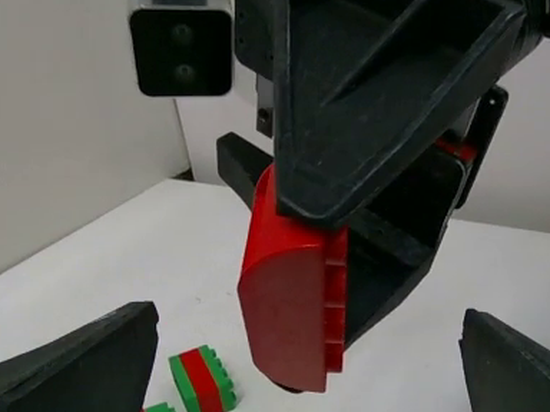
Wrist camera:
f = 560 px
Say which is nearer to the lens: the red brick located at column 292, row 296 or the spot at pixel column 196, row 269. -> The red brick located at column 292, row 296
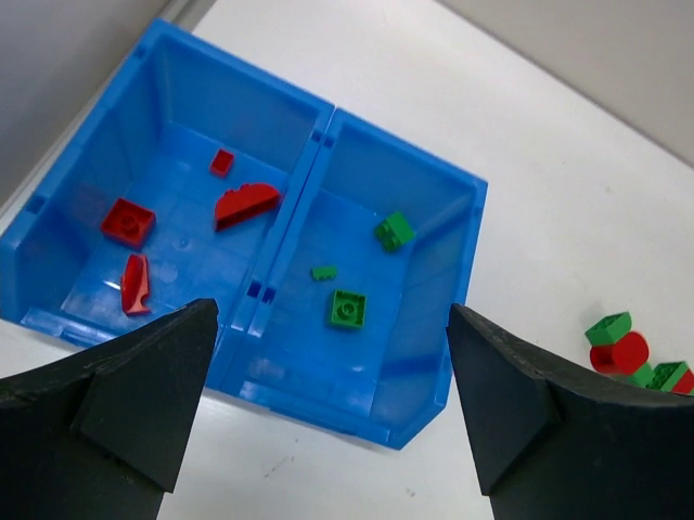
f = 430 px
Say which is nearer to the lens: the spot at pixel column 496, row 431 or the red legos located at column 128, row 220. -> The spot at pixel column 496, row 431
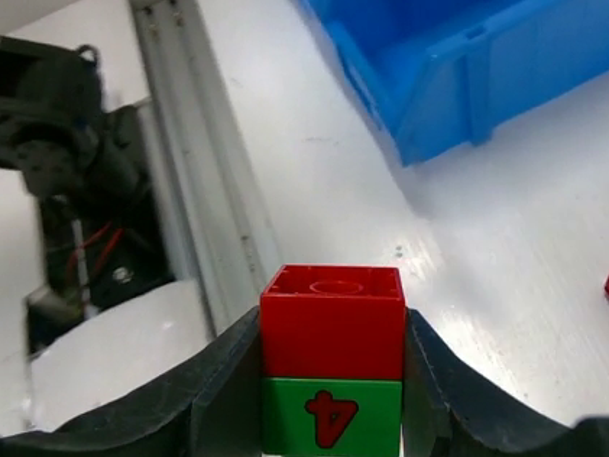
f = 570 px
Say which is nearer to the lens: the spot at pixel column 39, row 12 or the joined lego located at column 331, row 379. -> The joined lego located at column 331, row 379
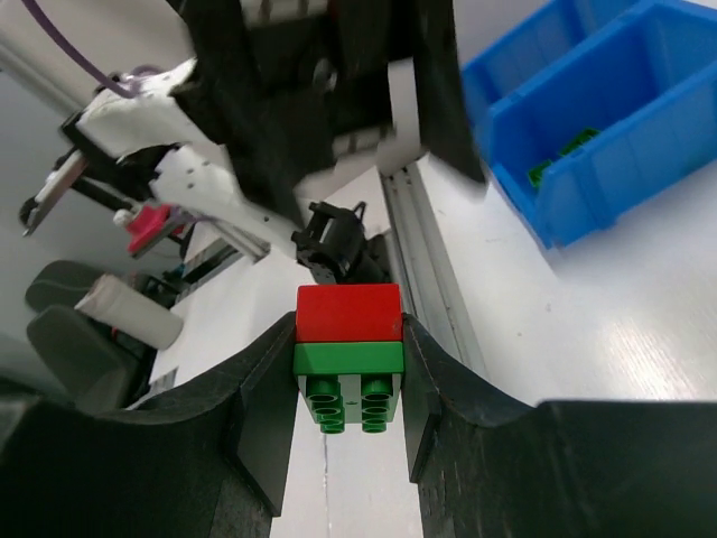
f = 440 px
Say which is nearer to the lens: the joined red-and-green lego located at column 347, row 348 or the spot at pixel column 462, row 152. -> The joined red-and-green lego located at column 347, row 348
